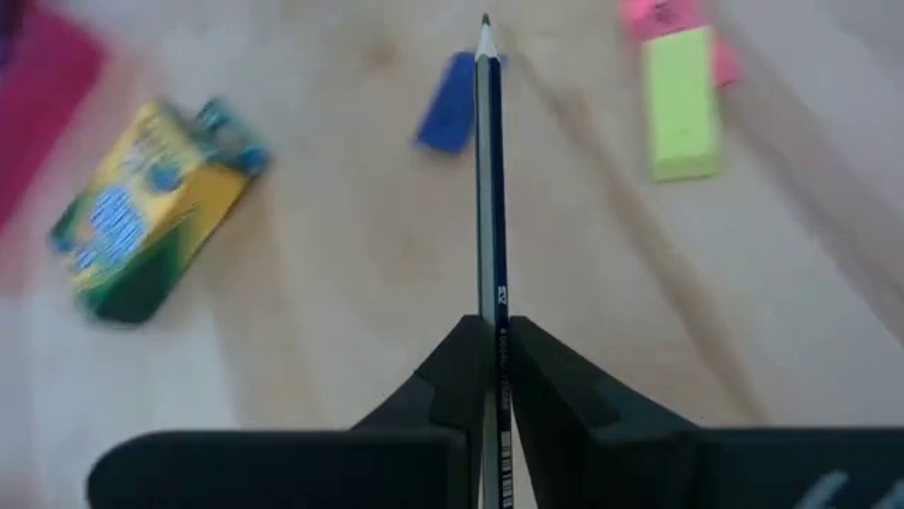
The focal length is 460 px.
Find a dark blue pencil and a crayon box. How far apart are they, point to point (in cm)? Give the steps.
Dark blue pencil: pixel (489, 198), depth ≈ 10.8 cm
Crayon box: pixel (141, 212), depth ≈ 21.9 cm
Gap across the image ≈ 16.0 cm
Depth gap = 21.9 - 10.8 = 11.1 cm
Distance = sqrt(gap across the image^2 + depth gap^2) = sqrt(16.0^2 + 11.1^2) = 19.5 cm
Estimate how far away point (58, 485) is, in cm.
23.2
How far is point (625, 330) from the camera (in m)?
0.15
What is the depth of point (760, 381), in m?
0.13
